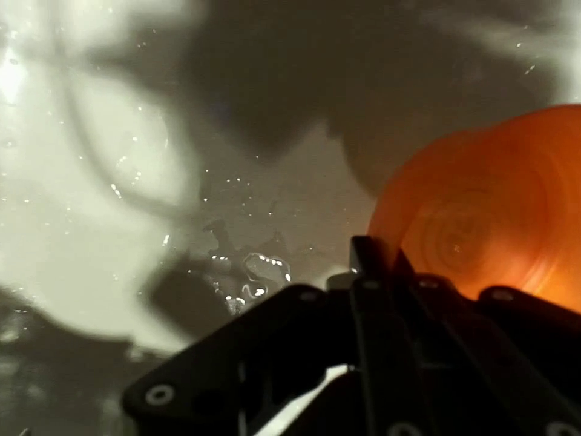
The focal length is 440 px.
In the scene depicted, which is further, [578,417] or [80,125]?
[80,125]

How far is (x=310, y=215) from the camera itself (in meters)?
0.273

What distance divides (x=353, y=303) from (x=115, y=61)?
0.676ft

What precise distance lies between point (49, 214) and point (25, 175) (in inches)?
1.02

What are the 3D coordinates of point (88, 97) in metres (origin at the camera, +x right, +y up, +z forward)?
(-0.114, 0.068, 0.251)

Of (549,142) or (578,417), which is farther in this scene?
(549,142)

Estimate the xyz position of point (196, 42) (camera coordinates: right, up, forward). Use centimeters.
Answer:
(-5.2, 9.7, 24.7)

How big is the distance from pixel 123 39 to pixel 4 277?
0.523ft

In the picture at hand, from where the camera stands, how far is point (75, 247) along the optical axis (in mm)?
271

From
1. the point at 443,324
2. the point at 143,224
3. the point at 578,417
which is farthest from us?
the point at 143,224

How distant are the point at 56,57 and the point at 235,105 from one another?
0.101 metres

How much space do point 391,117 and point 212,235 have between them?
0.129 metres

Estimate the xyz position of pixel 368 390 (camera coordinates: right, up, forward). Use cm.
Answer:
(1.4, -3.0, 7.8)

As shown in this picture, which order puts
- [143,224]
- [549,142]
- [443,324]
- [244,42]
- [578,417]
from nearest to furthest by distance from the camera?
[578,417]
[443,324]
[549,142]
[244,42]
[143,224]

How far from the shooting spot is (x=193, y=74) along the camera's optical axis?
0.824ft

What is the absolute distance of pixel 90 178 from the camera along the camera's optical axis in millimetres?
262

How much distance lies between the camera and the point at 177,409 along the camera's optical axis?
8.3cm

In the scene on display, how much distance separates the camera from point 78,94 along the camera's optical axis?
0.251m

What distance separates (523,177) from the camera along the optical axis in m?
0.186

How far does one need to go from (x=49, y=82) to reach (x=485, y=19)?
0.246m

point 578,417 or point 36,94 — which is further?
point 36,94

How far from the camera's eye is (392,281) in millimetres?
137

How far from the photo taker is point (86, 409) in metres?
0.296
